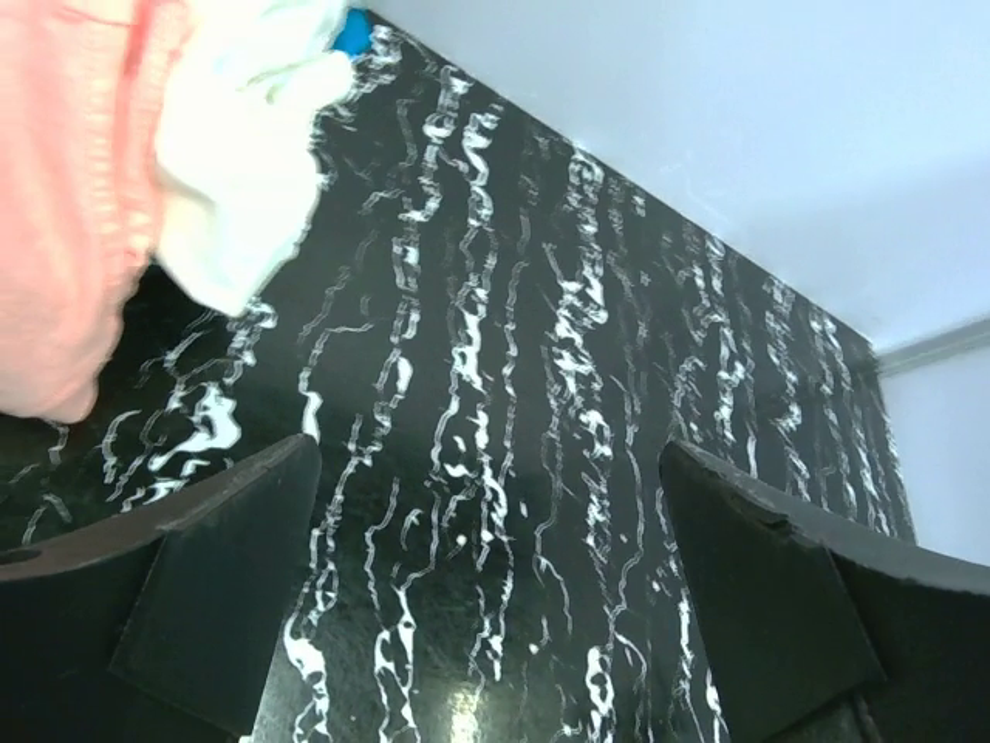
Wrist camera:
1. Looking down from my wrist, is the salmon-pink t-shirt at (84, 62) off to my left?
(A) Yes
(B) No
A
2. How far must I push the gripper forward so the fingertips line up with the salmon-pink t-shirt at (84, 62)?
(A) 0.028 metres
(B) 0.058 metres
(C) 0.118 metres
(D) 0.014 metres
C
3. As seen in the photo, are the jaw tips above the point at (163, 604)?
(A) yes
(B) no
A
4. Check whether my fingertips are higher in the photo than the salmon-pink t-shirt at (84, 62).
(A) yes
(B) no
B
